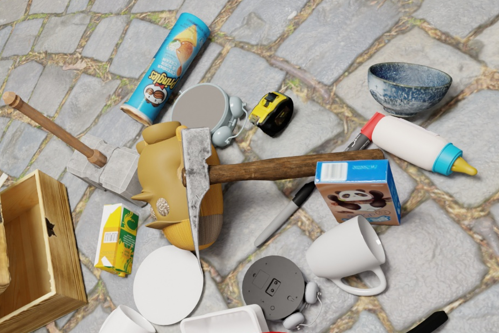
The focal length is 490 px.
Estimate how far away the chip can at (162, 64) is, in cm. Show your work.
Edges: (199, 18), (134, 119)
Physical size parallel to the image plane ≈ 23.9 cm
Size in pixels = √((199 − 134)² + (119 − 18)²) = 120 px
Distance = focal length × physical size ÷ size in pixels = 490 × 23.9 ÷ 120 = 97.6 cm
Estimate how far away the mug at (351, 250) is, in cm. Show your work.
Edges: (305, 255), (385, 255)
Physical size parallel to the image plane ≈ 11.2 cm
Size in pixels = 385 − 305 = 80 px
Distance = focal length × physical size ÷ size in pixels = 490 × 11.2 ÷ 80 = 68.6 cm
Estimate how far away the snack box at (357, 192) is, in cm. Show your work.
Edges: (315, 186), (395, 186)
Physical size parallel to the image plane ≈ 10.8 cm
Size in pixels = 395 − 315 = 80 px
Distance = focal length × physical size ÷ size in pixels = 490 × 10.8 ÷ 80 = 66.2 cm
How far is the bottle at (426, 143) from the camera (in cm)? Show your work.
Edges: (366, 123), (477, 172)
Physical size parallel to the image plane ≈ 17.1 cm
Size in pixels = √((477 − 366)² + (172 − 123)²) = 121 px
Distance = focal length × physical size ÷ size in pixels = 490 × 17.1 ÷ 121 = 69.2 cm
